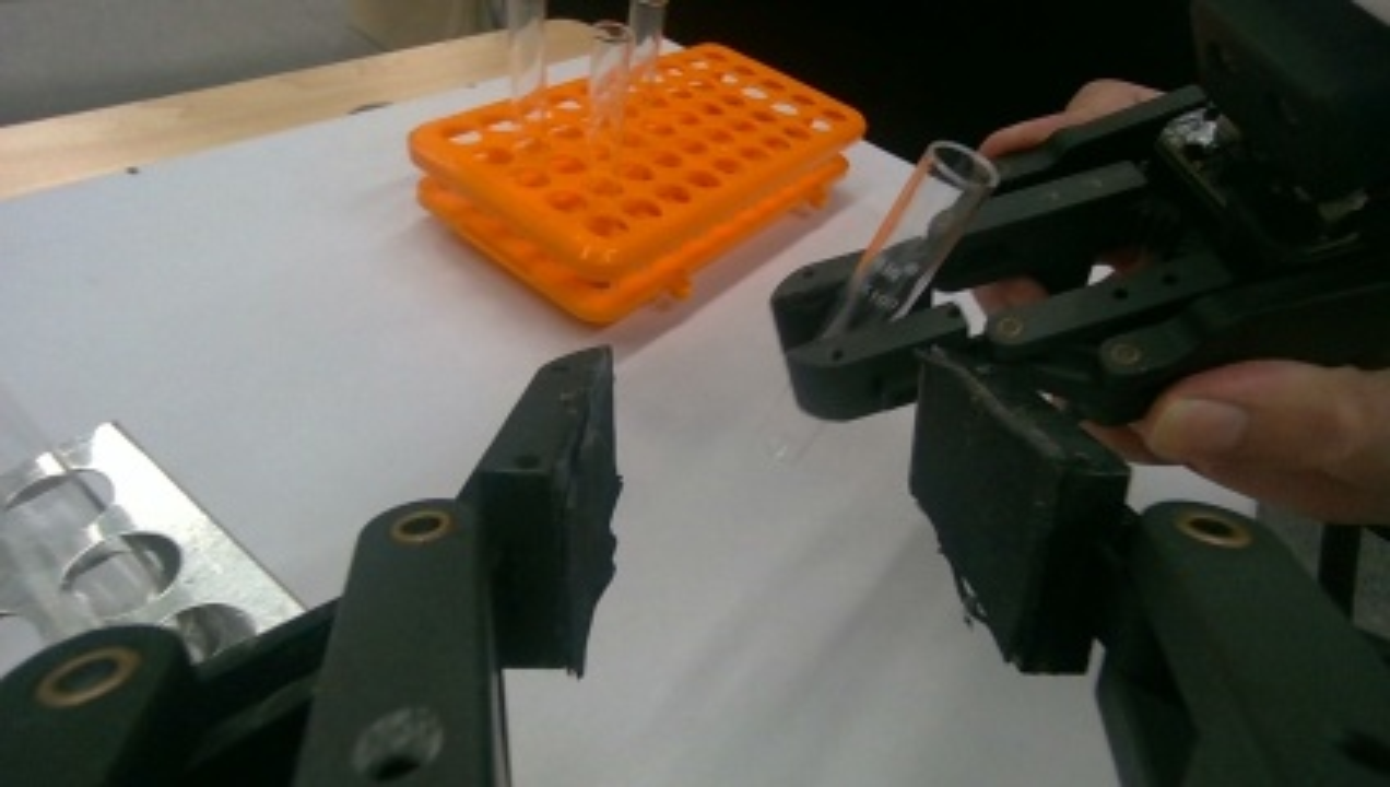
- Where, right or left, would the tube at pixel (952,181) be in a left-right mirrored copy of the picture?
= left
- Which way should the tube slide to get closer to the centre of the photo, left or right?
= left
